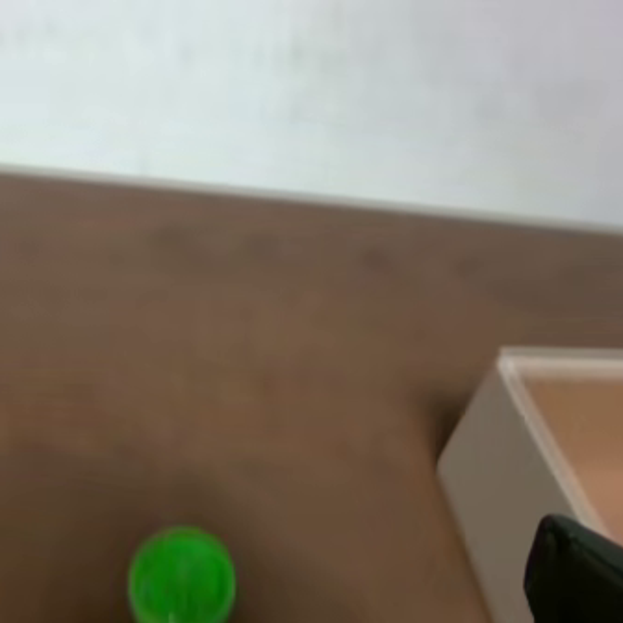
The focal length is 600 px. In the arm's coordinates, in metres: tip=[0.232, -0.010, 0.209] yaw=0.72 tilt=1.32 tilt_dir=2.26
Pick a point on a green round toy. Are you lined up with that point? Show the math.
Green round toy: at (180, 572)
Going straight down, the gripper lands: below the picture
Error right in the picture ~ -0.001 m
Error up in the picture ~ 0.098 m
Picture right, in the arm's axes = (cos(yaw), sin(yaw)) = (cos(0.72), sin(0.72)) = (0.752, 0.659)
Picture up, in the arm's axes = (-sin(yaw), cos(yaw)) = (-0.659, 0.752)
Move = error right * picture right + error up * picture up = -0.001 * (0.752, 0.659) + 0.098 * (-0.659, 0.752) = (-0.065, 0.073) m
Goal = tip + move = (0.232, -0.010) + (-0.065, 0.073) = (0.167, 0.063) m
Distance to move = sqrt((-0.065)**2 + 0.073**2) = 0.098 m
Lined up (within 0.02 m)? 0.098 >= 0.02, so no
